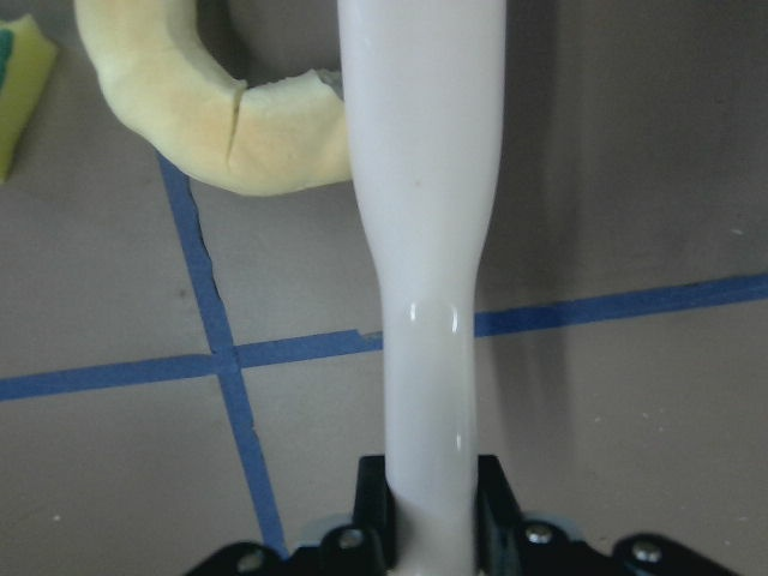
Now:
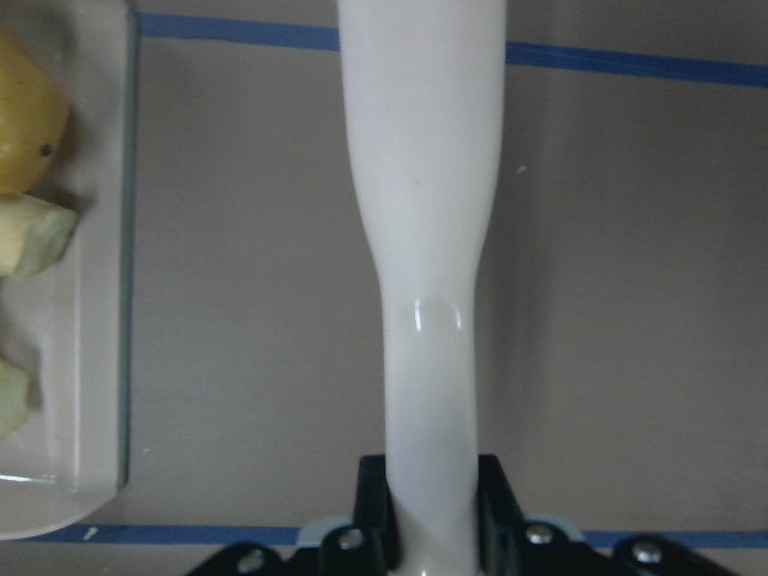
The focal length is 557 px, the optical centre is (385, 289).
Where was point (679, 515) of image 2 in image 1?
[587, 274]
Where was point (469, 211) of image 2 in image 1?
moved
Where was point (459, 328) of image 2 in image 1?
moved
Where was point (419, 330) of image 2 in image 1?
moved
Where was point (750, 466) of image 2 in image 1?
[686, 181]
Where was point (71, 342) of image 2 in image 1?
out of view
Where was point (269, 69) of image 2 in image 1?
out of view
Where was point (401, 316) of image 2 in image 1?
moved
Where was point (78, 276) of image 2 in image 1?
out of view
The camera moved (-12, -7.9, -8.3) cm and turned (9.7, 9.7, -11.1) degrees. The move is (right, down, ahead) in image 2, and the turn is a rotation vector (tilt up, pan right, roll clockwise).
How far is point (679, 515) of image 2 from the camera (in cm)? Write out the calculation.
Same point in image 1: (587, 274)
Lens distortion: small
Corrected for the turn = (587, 274) rotated by (-9.7, -9.7, 11.1) degrees = (478, 396)
Disparity in x = 478 - 679 = -201 px
Pixels from centre = 478 - 385 = 93 px
Depth = (focal length * move right - pixels from centre * move ahead) / disparity = (557 * (-12) - 93 * (-8.3)) / (-201) = (-6684 - (-771.9)) / (-201) = -5912.1 / (-201) = 29.4 cm
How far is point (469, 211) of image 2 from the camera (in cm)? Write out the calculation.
Same point in image 1: it moved, so can't triangulate
Depth ≈ 12.7 cm
